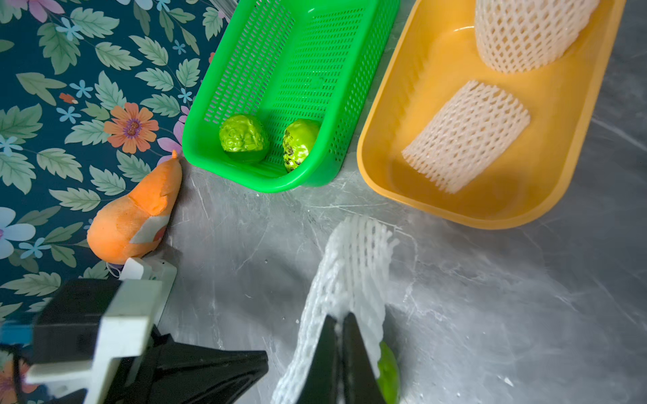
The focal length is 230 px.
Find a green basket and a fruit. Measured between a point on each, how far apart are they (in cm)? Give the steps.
Green basket: pixel (293, 68), depth ~ 41.2 cm
Fruit: pixel (243, 135), depth ~ 33.2 cm
Offset across the image ~ 14.6 cm
Depth offset = 41.2 - 33.2 = 8.0 cm
Distance = sqrt(offset across the image**2 + depth offset**2) = sqrt(14.6**2 + 8.0**2) = 16.6 cm
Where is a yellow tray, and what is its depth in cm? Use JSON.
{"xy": [522, 186], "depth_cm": 21.1}
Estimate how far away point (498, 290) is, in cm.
20.3
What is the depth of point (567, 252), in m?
0.19
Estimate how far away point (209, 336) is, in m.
0.34
